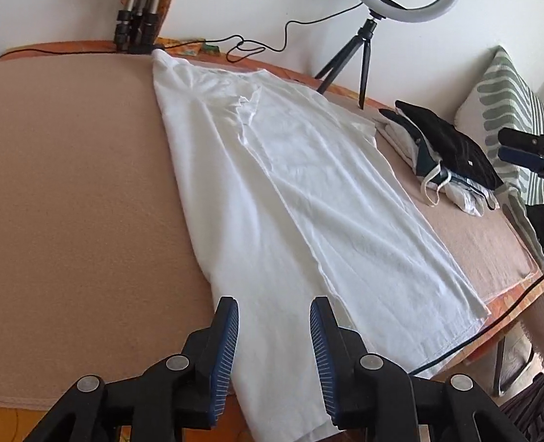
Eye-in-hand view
Find the depth of the surface at (58,372). I need it in millimeters. A rough figure will do. Don't use digits. -> one hundred twenty-six millimetres
What depth does the camera see the surface at (455,135) at, in millimeters? A rough figure will do. Don't use digits. -> five hundred thirty-seven millimetres
Given the surface at (525,247) and the surface at (187,170), return the one closer to the camera. -> the surface at (187,170)
The surface at (449,49) further away than the surface at (80,28)? -> yes
What is the Euclidean distance between the surface at (58,372) and the surface at (525,247), in millimeters? A rough figure will do. Don't use digits. -> nine hundred ten millimetres
Could you estimate how far the surface at (398,226) is from the camera, in millimeters? A rough figure will do. Don't use digits. -> three hundred forty-one millimetres
Taking depth into account, what's the distance between the surface at (80,28) and the surface at (455,135), in millimeters? A rough figure will do. Don't use digits. -> seven hundred ninety-six millimetres
Please estimate how far the surface at (187,170) lies from the surface at (398,226). I need it in millimeters. A rough figure will do. Don't use digits. -> two hundred forty-six millimetres
